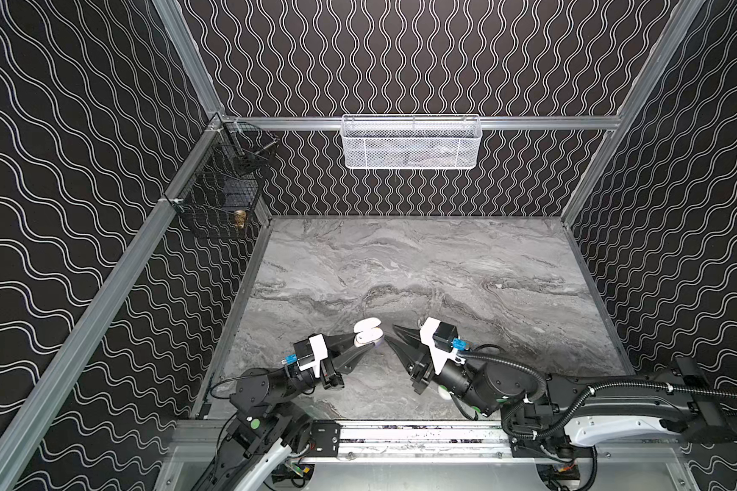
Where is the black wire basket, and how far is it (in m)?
(228, 171), 1.018 m
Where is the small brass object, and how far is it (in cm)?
(239, 215), 82.5 cm
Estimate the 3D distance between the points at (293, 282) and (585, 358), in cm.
91.0
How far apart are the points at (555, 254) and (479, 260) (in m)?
0.273
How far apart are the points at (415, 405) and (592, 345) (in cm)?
53.9
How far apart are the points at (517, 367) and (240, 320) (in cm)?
87.2
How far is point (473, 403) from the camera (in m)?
0.488
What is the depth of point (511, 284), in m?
1.047
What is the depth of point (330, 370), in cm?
54.3
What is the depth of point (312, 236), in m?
1.170
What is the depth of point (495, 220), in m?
1.229
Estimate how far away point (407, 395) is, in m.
0.830
